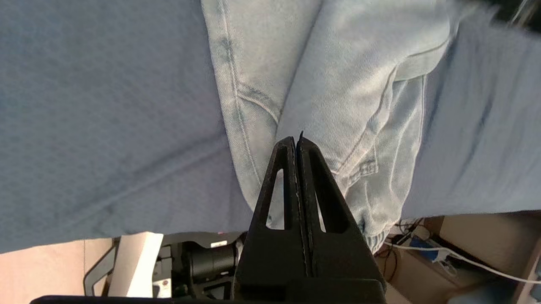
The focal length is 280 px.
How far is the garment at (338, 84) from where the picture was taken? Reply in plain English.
Around 23.8 cm.
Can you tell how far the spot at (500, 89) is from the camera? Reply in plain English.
Around 43.0 cm.
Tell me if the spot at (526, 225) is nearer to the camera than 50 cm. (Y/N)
N
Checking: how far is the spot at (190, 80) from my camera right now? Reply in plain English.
The depth is 22.8 cm.
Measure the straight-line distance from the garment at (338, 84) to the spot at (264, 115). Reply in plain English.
Around 7.4 cm.
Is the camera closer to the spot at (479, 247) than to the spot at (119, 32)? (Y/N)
N
